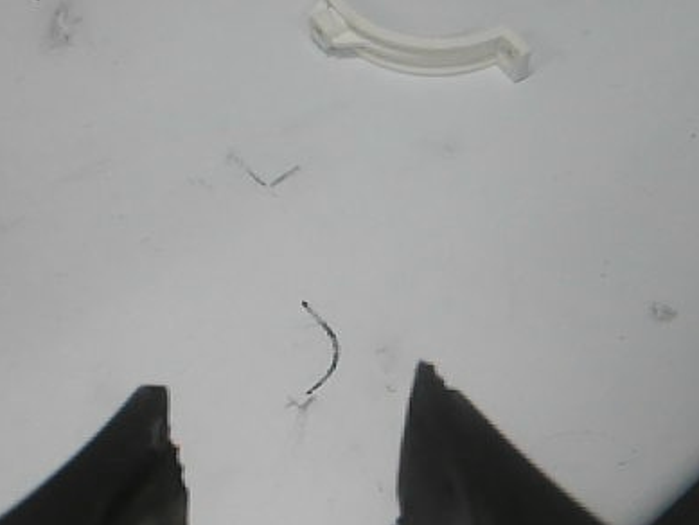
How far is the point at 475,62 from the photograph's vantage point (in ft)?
1.422

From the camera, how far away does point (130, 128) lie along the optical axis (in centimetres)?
42.1

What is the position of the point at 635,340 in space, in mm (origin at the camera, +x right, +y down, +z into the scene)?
(117, 32, 370)

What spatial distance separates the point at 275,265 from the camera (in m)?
0.387

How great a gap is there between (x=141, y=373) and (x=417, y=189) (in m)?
0.148

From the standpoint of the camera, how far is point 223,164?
412 mm

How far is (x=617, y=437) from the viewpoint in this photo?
0.351 metres

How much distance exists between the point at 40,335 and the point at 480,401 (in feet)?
0.610

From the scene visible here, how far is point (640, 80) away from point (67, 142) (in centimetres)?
27.9

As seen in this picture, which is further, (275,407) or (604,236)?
(604,236)

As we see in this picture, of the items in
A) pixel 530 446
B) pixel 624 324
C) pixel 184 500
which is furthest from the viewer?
pixel 624 324

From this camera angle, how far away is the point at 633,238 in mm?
394

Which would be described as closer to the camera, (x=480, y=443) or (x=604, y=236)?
(x=480, y=443)

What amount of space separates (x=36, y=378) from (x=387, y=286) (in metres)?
0.152

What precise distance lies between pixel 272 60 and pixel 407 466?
348mm

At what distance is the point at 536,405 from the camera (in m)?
0.357

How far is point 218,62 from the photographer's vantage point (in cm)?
44.1

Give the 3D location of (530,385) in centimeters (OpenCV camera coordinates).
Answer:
(7.3, 4.9, 36.1)

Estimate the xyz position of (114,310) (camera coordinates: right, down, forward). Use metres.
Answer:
(-0.102, 0.021, 0.376)

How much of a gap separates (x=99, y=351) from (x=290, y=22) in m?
0.198

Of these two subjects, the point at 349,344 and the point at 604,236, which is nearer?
the point at 349,344

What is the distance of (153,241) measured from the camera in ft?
1.286

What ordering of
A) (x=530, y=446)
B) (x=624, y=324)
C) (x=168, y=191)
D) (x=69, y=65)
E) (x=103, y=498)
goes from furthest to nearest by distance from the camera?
(x=69, y=65) > (x=168, y=191) > (x=624, y=324) > (x=530, y=446) > (x=103, y=498)
